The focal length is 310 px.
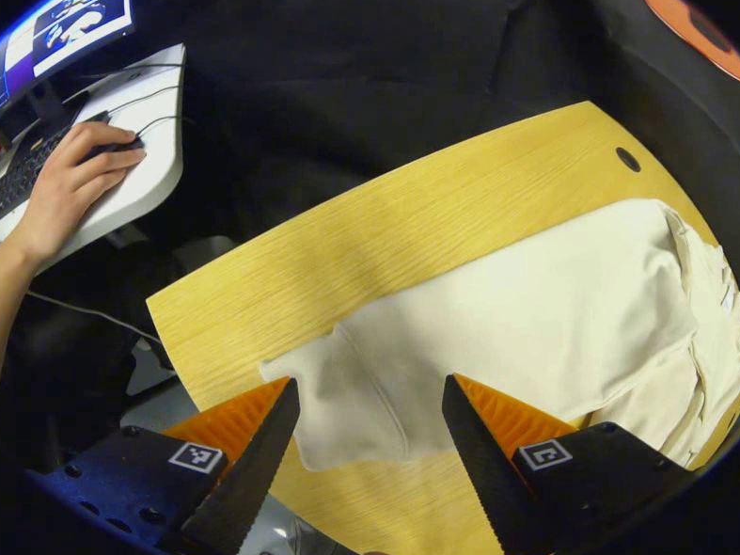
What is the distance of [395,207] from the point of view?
22.0 centimetres

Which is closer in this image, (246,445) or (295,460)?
(246,445)

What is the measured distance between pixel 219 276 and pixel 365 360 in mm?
116

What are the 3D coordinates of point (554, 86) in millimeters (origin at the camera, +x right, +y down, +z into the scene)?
(404, -468, 434)

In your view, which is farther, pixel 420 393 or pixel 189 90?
pixel 189 90

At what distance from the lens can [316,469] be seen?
0.145m

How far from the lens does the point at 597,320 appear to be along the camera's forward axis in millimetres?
183

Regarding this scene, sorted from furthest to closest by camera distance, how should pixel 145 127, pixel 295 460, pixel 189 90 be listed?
pixel 189 90, pixel 145 127, pixel 295 460

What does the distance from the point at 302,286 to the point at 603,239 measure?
264 millimetres

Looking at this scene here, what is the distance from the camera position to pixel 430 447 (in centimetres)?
15.3

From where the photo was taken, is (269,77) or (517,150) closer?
(517,150)

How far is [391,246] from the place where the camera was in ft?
0.678

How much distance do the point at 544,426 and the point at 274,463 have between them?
0.107 meters

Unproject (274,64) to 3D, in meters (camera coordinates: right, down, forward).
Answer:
(-0.208, -0.506, 0.460)

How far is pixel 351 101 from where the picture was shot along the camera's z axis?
23.52 inches

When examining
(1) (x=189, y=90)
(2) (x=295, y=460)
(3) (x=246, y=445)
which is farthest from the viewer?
(1) (x=189, y=90)

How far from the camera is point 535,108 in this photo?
526 mm

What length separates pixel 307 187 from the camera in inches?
36.31

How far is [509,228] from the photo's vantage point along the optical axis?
8.71 inches

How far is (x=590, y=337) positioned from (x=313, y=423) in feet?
0.665

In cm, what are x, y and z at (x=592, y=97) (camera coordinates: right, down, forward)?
(46.3, -41.4, 38.1)

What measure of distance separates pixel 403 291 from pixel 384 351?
0.147ft

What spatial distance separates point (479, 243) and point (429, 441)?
16.0cm
